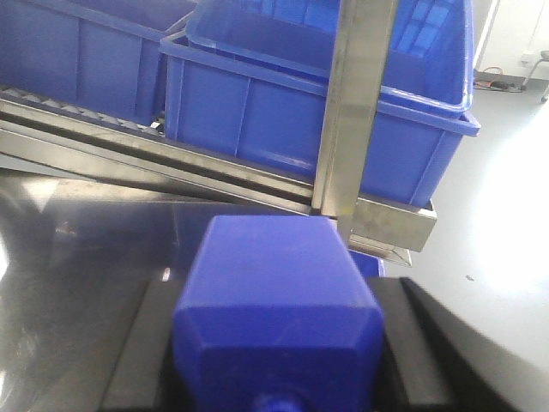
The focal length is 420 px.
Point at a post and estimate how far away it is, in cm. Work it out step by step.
Pixel: (352, 112)
Edges: (325, 111), (373, 121)
Size in pixels = √((373 - 325)² + (121 - 111)²) = 49 px
True size ≈ 6.2 cm
Depth = focal length × true size / size in pixels = 420 × 6.2 / 49 = 53.1 cm
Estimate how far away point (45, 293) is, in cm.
43.1
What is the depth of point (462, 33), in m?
0.675
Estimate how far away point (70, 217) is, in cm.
55.4
